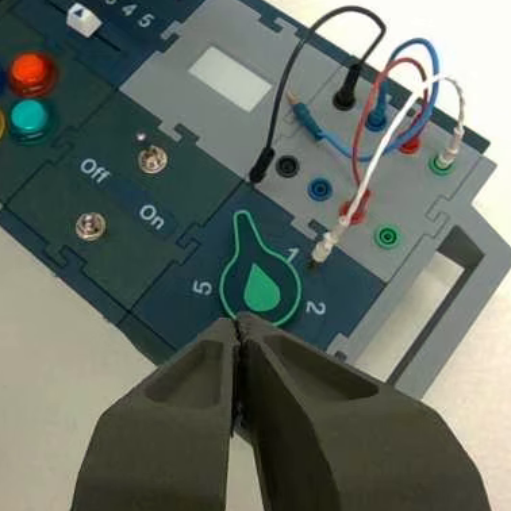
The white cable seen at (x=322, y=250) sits 29 cm from the camera.
